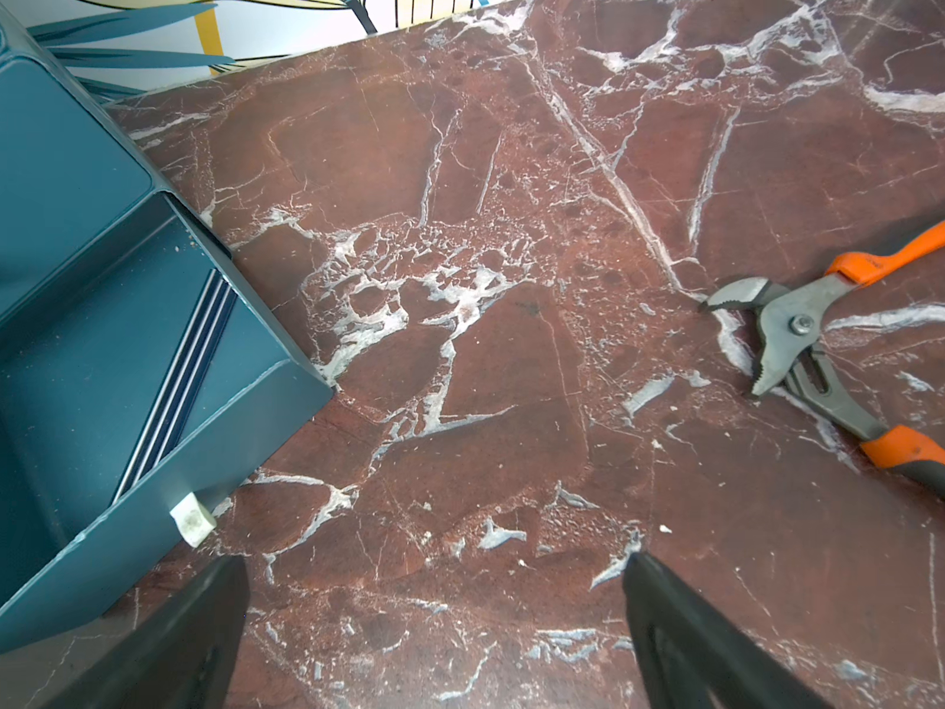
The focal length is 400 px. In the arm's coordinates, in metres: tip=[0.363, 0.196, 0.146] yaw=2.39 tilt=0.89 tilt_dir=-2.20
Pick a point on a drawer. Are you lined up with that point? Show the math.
Drawer: at (10, 178)
Going straight down, the gripper lands at: (469, 555)
Offset right in the picture ~ -0.195 m
Offset up in the picture ~ 0.145 m
Picture right, in the arm's axes = (cos(yaw), sin(yaw)) = (cos(2.39), sin(2.39)) = (-0.731, 0.683)
Picture up, in the arm's axes = (-sin(yaw), cos(yaw)) = (-0.683, -0.731)
Move = offset right * picture right + offset up * picture up = -0.195 * (-0.731, 0.683) + 0.145 * (-0.683, -0.731) = (0.044, -0.239) m
New position = tip + move = (0.363, 0.196) + (0.044, -0.239) = (0.407, -0.043) m
Length of the move = sqrt(0.044**2 + (-0.239)**2) = 0.243 m
Lined up (within 0.02 m)? 0.243 >= 0.02, so no
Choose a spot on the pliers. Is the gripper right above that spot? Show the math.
Pliers: at (900, 449)
Going straight down, the gripper lands at: (469, 555)
Offset right in the picture ~ 0.206 m
Offset up in the picture ~ 0.045 m
Picture right, in the arm's axes = (cos(yaw), sin(yaw)) = (cos(2.39), sin(2.39)) = (-0.731, 0.683)
Picture up, in the arm's axes = (-sin(yaw), cos(yaw)) = (-0.683, -0.731)
Move = offset right * picture right + offset up * picture up = 0.206 * (-0.731, 0.683) + 0.045 * (-0.683, -0.731) = (-0.181, 0.108) m
New position = tip + move = (0.363, 0.196) + (-0.181, 0.108) = (0.182, 0.304) m
Length of the move = sqrt((-0.181)**2 + 0.108**2) = 0.211 m
Lined up (within 0.02 m)? 0.211 >= 0.02, so no
